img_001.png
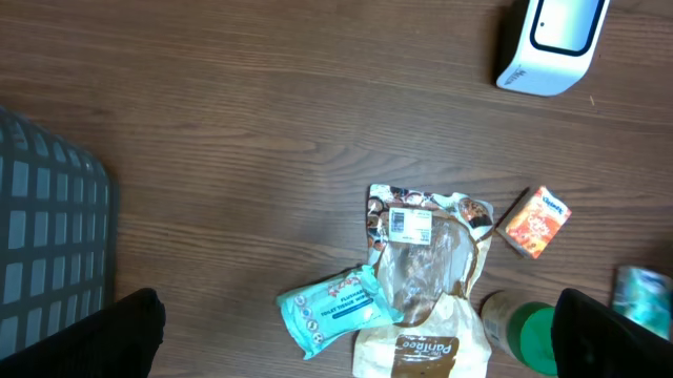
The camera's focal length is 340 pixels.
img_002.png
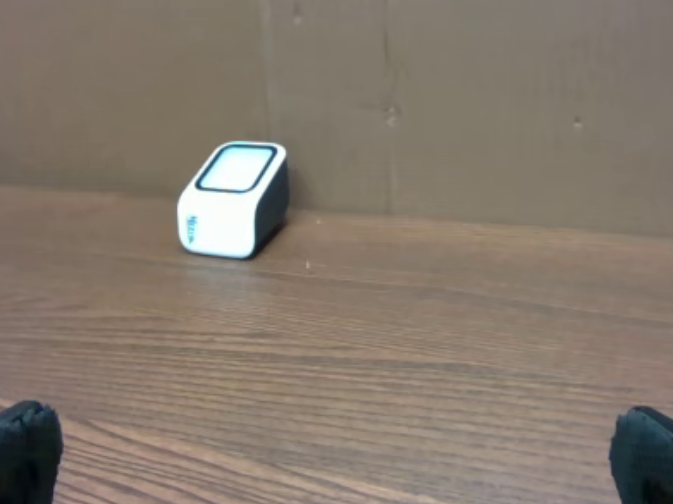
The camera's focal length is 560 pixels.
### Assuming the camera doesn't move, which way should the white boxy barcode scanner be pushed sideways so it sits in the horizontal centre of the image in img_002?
right

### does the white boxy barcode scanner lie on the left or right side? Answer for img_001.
right

